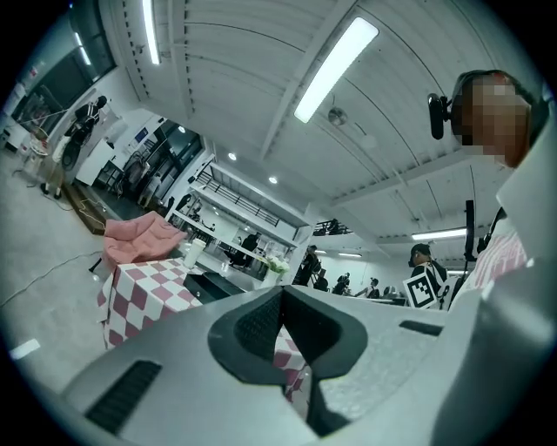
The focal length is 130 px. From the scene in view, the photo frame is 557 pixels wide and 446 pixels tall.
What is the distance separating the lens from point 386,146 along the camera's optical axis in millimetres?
1353

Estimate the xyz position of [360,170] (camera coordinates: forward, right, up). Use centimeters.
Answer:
(194.7, 138.7, 86.8)

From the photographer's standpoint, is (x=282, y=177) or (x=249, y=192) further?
(x=282, y=177)

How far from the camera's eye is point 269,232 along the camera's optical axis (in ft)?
6.712

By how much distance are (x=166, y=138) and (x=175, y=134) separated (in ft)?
1.763

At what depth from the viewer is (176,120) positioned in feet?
7.116

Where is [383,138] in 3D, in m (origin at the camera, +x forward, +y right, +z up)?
(1.292, 1.372, 1.086)

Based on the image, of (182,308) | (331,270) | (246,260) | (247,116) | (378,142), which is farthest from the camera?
(331,270)

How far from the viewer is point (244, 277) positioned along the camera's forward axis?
1.415 meters

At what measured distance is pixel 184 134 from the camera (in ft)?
15.424

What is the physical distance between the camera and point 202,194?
1755 mm

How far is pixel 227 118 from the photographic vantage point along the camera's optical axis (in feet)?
6.861

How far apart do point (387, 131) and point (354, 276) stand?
5331 millimetres

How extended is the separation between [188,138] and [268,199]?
6482 millimetres

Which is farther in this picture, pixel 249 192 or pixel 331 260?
pixel 331 260

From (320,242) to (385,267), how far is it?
3.047 meters

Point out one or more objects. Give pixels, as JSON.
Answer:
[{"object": "railed mezzanine", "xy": [236, 196]}]

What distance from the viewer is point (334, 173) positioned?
232.6cm
